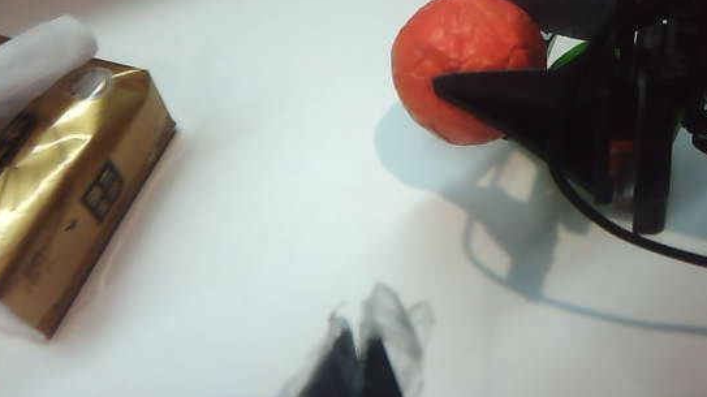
> How far are the tips of the gripper jaws from the orange-red wrinkled fruit near [469, 30] in cm? Tell me briefly.
Close to 18.2 cm.
> Estimate the straight-line distance from the gripper tips to the gold tissue box near [69, 164]. Use cm. Tell me briefly.
The gap is 25.0 cm.
